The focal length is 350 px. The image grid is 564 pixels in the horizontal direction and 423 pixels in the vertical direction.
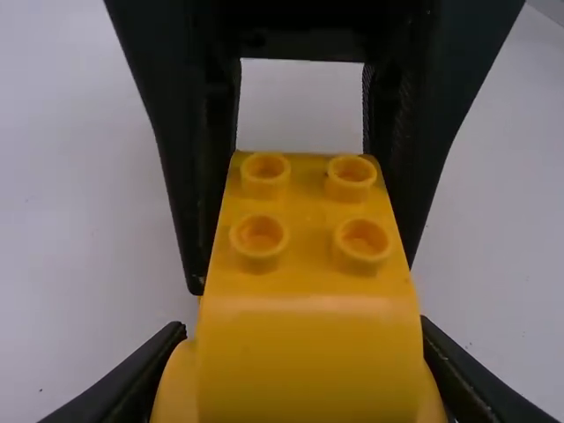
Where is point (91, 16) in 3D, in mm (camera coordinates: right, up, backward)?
(-169, 169, -289)

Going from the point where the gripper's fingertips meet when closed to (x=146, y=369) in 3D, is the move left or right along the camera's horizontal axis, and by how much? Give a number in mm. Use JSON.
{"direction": "left", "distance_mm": 28}

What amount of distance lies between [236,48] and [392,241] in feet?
0.269

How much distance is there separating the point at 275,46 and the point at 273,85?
113 millimetres

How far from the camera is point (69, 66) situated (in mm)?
225

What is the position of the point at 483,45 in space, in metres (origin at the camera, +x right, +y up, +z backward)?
(0.034, 0.030, -0.059)

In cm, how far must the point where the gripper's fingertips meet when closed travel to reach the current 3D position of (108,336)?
5.8

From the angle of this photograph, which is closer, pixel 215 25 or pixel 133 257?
pixel 215 25

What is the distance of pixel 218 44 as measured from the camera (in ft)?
0.279

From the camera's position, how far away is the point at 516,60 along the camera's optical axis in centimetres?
26.7

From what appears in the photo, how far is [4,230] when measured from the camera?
131mm

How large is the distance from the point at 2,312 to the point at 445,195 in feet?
0.573

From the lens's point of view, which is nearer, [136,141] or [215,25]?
[215,25]

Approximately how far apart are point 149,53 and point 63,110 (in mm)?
165

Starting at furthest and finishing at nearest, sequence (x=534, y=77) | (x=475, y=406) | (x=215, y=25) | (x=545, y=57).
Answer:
(x=545, y=57), (x=534, y=77), (x=215, y=25), (x=475, y=406)

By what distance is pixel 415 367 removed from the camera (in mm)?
57

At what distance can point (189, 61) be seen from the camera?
6.3 cm

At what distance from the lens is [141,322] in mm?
109

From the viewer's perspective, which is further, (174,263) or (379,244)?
(174,263)

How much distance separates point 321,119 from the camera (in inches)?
7.69

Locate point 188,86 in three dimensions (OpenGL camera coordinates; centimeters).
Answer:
(-1.9, 2.4, -6.4)

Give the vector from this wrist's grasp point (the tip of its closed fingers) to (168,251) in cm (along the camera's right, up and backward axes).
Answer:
(-4.6, 2.1, -3.4)

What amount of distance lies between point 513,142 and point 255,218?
0.186 meters

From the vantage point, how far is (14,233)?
0.131 meters

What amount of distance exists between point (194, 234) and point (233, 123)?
0.045m

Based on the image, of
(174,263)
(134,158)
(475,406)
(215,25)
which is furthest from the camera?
(134,158)

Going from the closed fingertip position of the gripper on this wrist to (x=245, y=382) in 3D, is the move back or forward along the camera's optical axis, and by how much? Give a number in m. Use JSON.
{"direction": "back", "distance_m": 0.040}
